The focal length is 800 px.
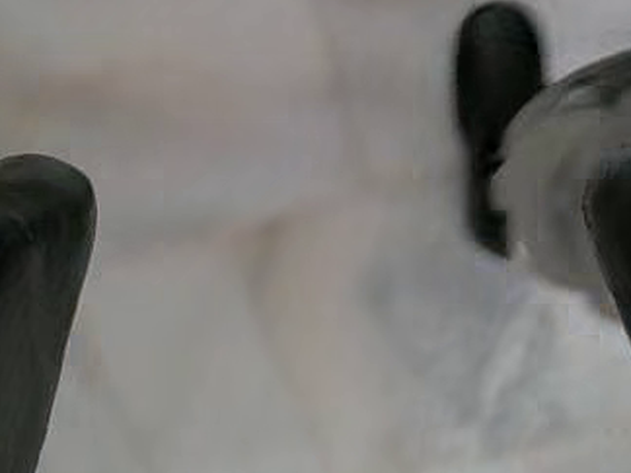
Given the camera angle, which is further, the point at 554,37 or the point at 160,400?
the point at 160,400

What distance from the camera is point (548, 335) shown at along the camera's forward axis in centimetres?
65.1

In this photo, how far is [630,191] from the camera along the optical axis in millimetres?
98

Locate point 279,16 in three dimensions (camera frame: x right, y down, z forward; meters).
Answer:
(-0.028, -0.174, 0.616)

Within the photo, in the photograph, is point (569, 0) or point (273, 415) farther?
point (273, 415)

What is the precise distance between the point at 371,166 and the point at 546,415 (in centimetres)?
24.8

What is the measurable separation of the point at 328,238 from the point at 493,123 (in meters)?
0.160

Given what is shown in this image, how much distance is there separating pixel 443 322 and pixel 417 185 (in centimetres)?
11.3

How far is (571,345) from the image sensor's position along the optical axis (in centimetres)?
65.1

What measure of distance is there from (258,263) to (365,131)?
0.141 meters

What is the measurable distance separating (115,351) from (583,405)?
1.285 feet

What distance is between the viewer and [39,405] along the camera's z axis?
85 millimetres

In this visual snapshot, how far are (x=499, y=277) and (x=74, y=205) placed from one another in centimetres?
57.9

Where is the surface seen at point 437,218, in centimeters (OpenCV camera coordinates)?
(9.7, -1.4, 63.9)

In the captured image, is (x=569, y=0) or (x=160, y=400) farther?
(x=160, y=400)

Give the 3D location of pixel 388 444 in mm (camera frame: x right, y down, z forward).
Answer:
(61, 172, 688)

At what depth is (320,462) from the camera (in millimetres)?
699

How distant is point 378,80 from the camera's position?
24.39 inches

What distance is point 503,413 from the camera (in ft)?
2.201

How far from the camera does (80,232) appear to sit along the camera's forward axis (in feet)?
0.310

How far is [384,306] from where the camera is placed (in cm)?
65.9
